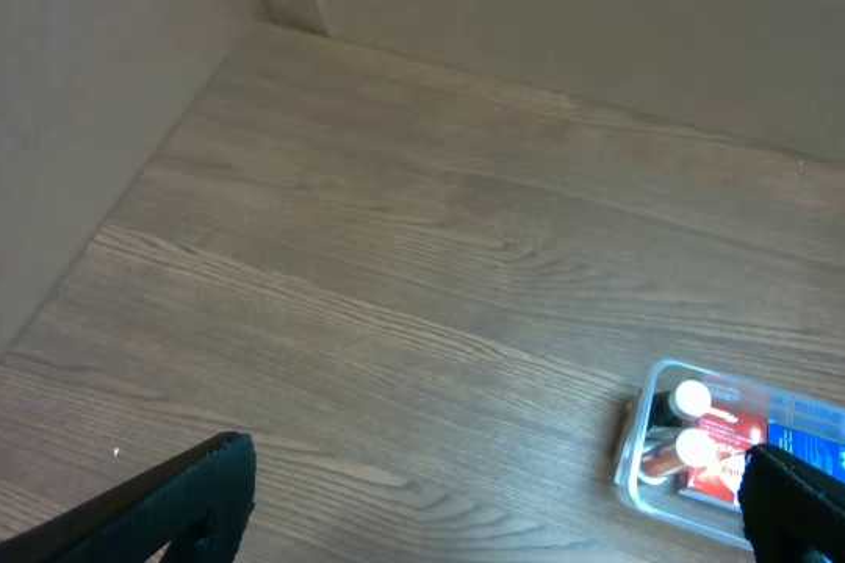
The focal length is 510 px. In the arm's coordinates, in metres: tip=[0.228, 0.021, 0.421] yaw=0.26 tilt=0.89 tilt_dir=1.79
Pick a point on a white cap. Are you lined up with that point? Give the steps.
White cap: pixel (690, 396)
Where the gripper would land if lowered straight down: (471, 508)
Offset right in the picture ≈ 0.179 m
Offset up in the picture ≈ 0.084 m
Picture right, in the arm's axes = (cos(yaw), sin(yaw)) = (cos(0.26), sin(0.26)) = (0.966, 0.257)
Picture up, in the arm's axes = (-sin(yaw), cos(yaw)) = (-0.257, 0.966)
Move = offset right * picture right + offset up * picture up = 0.179 * (0.966, 0.257) + 0.084 * (-0.257, 0.966) = (0.151, 0.127) m
Goal = tip + move = (0.228, 0.021) + (0.151, 0.127) = (0.379, 0.148) m
Distance to move = sqrt(0.151^2 + 0.127^2) = 0.197 m
Lined up (within 0.02 m)? 0.197 >= 0.02, so no
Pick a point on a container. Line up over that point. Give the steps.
Container: pixel (747, 398)
Where the gripper would land if lowered straight down: (471, 508)
Offset right in the picture ≈ 0.251 m
Offset up in the picture ≈ 0.094 m
Picture right, in the arm's axes = (cos(yaw), sin(yaw)) = (cos(0.26), sin(0.26)) = (0.966, 0.257)
Picture up, in the arm's axes = (-sin(yaw), cos(yaw)) = (-0.257, 0.966)
Move = offset right * picture right + offset up * picture up = 0.251 * (0.966, 0.257) + 0.094 * (-0.257, 0.966) = (0.218, 0.155) m
Goal = tip + move = (0.228, 0.021) + (0.218, 0.155) = (0.446, 0.176) m
Distance to move = sqrt(0.218^2 + 0.155^2) = 0.267 m
Lined up before moving (within 0.02 m)? 0.267 >= 0.02, so no
